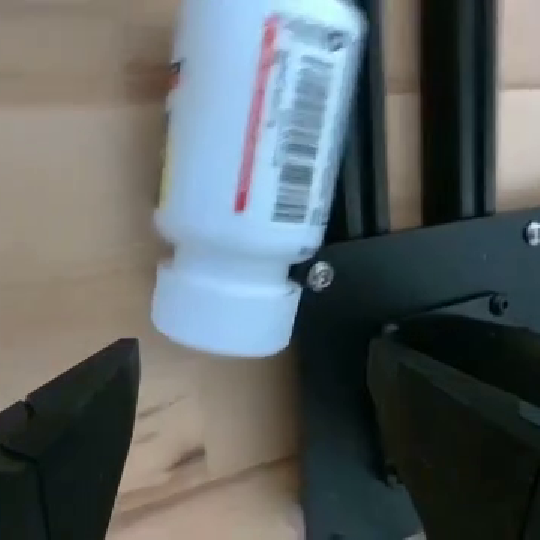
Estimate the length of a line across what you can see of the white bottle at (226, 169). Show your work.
True span ~ 4.4 cm
Opposite edges: (167, 162), (334, 184)
Span in pixels = sqrt((334 - 167)**2 + (184 - 162)**2) = 168 px
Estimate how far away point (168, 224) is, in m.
0.131
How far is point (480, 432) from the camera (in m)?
0.069
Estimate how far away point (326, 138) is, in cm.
12.3
